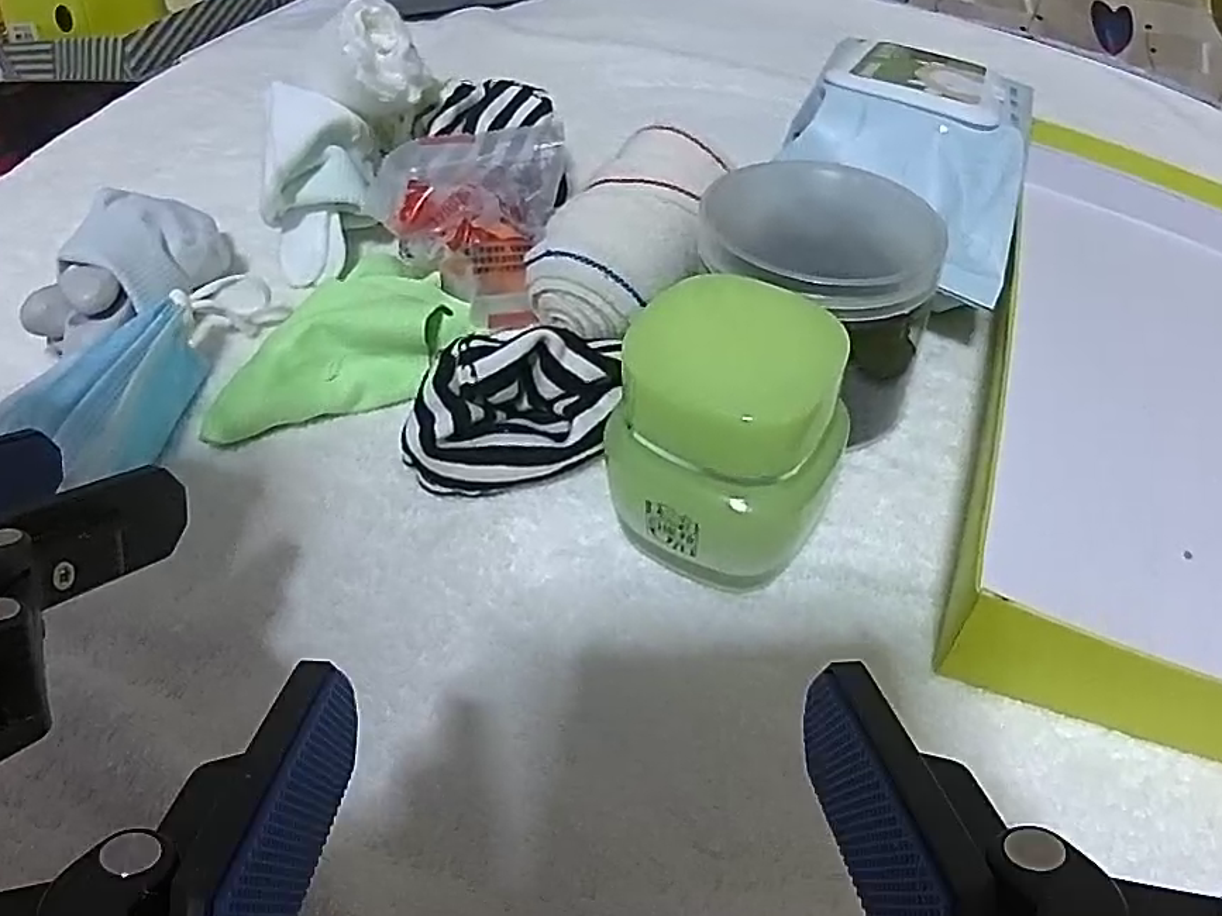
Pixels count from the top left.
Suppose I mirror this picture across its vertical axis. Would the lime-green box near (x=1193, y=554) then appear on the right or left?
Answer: left
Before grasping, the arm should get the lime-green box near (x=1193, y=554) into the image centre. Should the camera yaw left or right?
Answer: right
